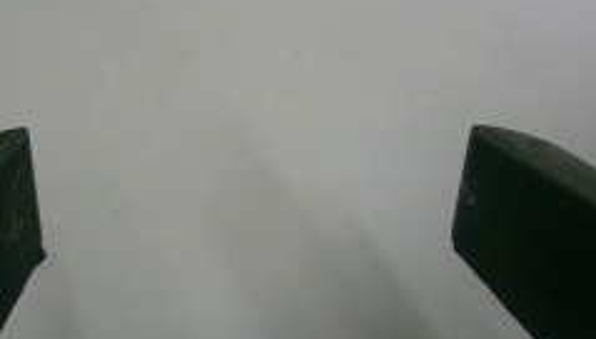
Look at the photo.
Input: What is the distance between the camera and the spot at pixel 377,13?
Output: The spot at pixel 377,13 lies at roughly 0.183 m from the camera.
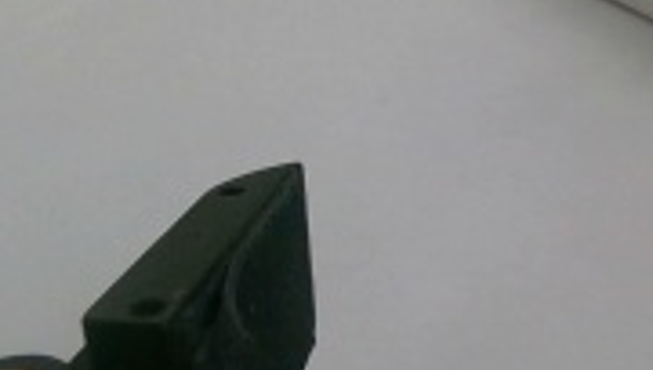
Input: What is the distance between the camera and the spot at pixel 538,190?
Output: The spot at pixel 538,190 lies at roughly 0.255 m from the camera.
